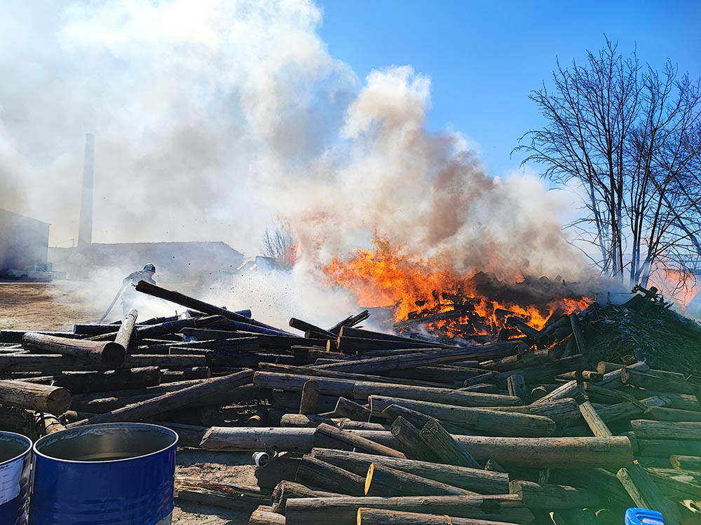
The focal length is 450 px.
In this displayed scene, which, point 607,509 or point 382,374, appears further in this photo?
point 382,374

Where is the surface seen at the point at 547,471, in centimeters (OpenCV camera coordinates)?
(190, 201, 432)

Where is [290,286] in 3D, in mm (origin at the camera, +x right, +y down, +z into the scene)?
(-2525, 1019, 18906)

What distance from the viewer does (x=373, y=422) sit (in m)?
5.45

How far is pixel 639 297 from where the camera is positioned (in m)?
10.0

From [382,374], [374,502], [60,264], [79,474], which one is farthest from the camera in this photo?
[60,264]

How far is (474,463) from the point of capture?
14.1 ft

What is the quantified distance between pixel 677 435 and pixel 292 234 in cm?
2100

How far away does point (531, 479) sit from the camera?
4.39 meters

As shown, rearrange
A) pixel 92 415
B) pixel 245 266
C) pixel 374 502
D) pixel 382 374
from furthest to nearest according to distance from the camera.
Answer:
pixel 245 266
pixel 382 374
pixel 92 415
pixel 374 502

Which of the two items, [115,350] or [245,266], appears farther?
[245,266]

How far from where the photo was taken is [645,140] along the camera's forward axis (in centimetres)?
1638

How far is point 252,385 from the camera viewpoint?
22.1ft

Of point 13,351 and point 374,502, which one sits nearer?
point 374,502

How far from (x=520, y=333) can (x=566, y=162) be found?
957cm

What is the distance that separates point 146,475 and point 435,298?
13514 millimetres

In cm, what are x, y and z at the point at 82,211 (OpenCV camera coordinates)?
(-2464, -467, 4125)

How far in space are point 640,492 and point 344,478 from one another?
2.66 meters

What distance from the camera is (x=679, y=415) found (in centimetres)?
543

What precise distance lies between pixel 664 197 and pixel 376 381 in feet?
49.5

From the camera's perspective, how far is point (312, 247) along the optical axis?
2016cm

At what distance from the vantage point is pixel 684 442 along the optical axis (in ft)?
16.7

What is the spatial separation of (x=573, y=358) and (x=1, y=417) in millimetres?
8073
